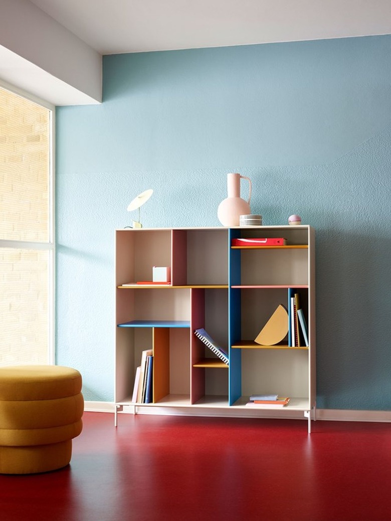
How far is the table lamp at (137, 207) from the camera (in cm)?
540.2
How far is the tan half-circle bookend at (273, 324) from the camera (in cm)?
504.7
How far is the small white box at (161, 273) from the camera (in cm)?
529.7
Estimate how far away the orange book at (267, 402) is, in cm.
503.1
